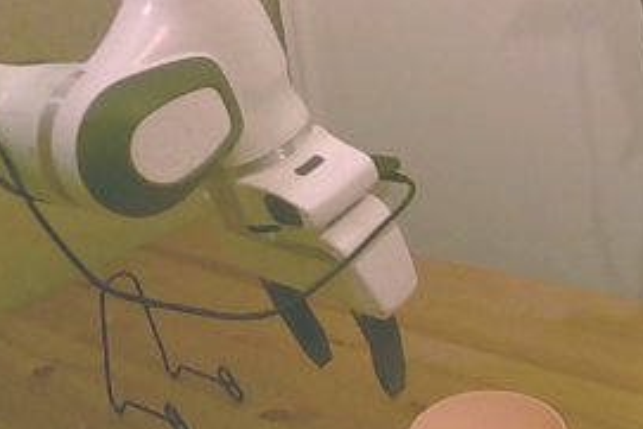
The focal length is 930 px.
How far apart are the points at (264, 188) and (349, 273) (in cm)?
8.1
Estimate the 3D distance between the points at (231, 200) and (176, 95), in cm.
11.3
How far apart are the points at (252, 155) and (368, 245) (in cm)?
9.7
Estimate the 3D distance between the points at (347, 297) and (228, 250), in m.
0.145
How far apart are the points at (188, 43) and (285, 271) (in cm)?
20.6
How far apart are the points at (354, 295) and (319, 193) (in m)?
0.084
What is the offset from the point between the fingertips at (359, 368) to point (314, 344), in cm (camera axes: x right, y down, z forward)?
-3.6, -1.4, 2.0
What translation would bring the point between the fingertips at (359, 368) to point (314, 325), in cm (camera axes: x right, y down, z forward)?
-3.6, -2.9, 1.9
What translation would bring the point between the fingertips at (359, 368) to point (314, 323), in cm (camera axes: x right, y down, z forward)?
-3.6, -3.1, 1.9
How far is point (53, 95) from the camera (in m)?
0.571
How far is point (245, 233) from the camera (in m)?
0.711
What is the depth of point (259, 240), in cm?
69.5
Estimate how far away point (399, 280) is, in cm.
61.5
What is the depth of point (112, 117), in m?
0.529
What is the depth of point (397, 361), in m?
0.687
